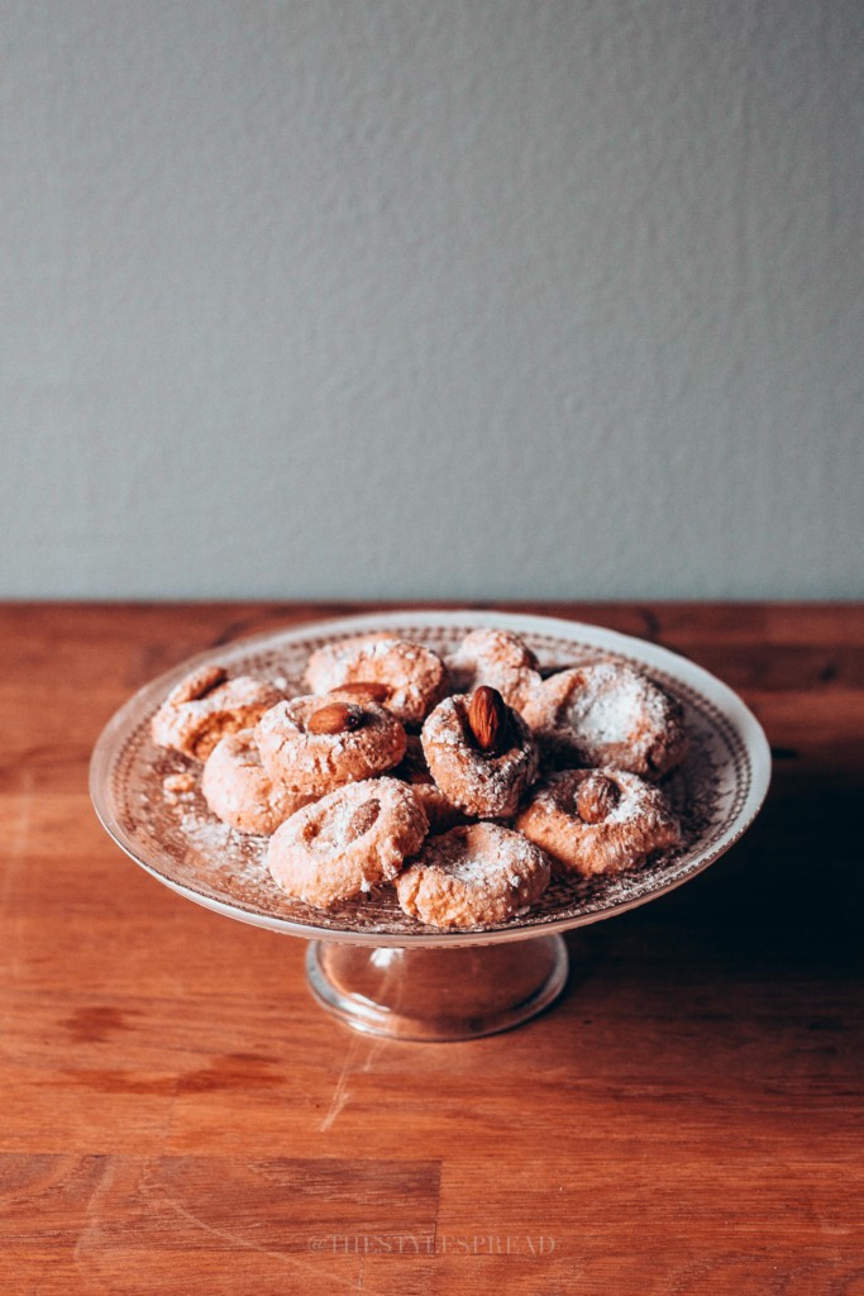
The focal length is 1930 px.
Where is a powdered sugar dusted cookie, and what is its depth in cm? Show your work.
Position in the image: (607, 719)
Edges: (528, 701), (686, 739)
Apparent span = √((686 - 528)² + (739 - 701)²) = 163 px
Actual span ≈ 5.3 cm
Depth = focal length × actual span / apparent span = 1930 × 5.3 / 163 = 62.8 cm
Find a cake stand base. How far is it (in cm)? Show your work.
Position in the image: (438, 985)
Edges: (314, 987), (564, 982)
Apparent span = √((564 - 314)² + (987 - 982)²) = 250 px
Actual span ≈ 8.3 cm
Depth = focal length × actual span / apparent span = 1930 × 8.3 / 250 = 64.1 cm
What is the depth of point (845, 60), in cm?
83.5
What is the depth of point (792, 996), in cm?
63.2
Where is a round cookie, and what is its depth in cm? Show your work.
Position in the image: (597, 820)
Edges: (518, 818), (678, 824)
Apparent span = √((678 - 518)² + (824 - 818)²) = 160 px
Actual span ≈ 4.9 cm
Depth = focal length × actual span / apparent span = 1930 × 4.9 / 160 = 59.1 cm
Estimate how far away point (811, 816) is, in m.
0.733
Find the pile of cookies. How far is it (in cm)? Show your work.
Position in the image: (435, 772)
Edges: (156, 742), (660, 776)
Apparent span = √((660 - 156)² + (776 - 742)²) = 505 px
Actual span ≈ 15.5 cm
Depth = focal length × actual span / apparent span = 1930 × 15.5 / 505 = 59.2 cm
